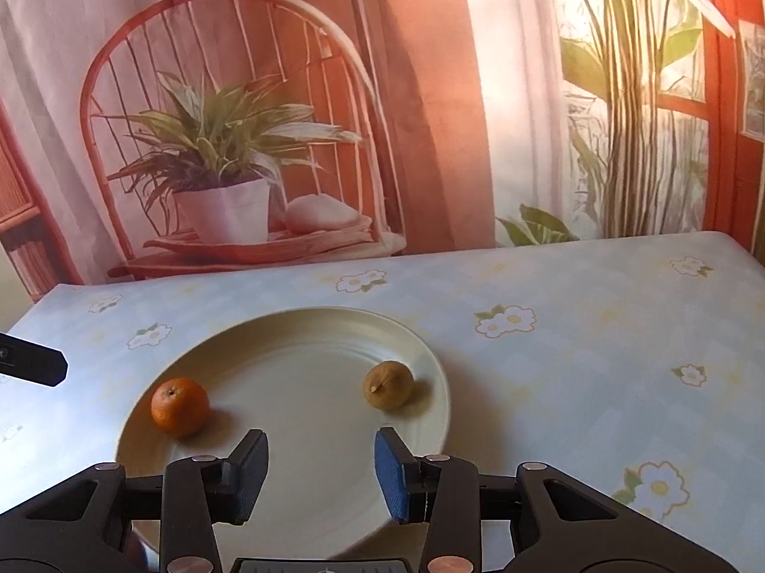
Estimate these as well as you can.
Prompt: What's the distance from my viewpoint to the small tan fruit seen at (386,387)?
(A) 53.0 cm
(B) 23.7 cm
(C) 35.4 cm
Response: (B) 23.7 cm

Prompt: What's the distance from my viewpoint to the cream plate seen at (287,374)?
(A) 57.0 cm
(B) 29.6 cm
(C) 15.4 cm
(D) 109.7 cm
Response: (B) 29.6 cm

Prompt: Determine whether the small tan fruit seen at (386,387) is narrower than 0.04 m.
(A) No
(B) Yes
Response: (B) Yes

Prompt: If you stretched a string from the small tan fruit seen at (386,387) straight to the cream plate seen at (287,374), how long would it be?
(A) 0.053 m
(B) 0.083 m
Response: (B) 0.083 m

